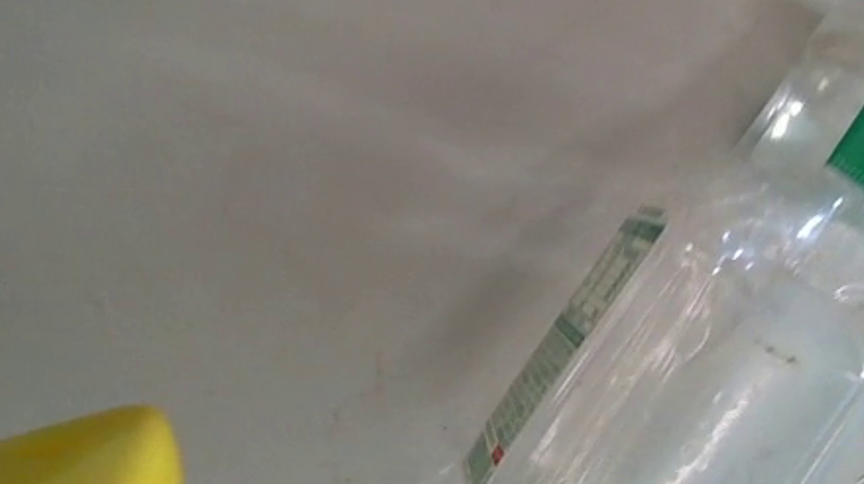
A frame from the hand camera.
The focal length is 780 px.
(1) If this photo were printed and then turned round through a full circle, which side would the green label at (620, 258) be on, left or right?
Solution: right
(2) Which side, right or left, should the arm veer to deliberately nudge the green label at (620, 258)?
Solution: right
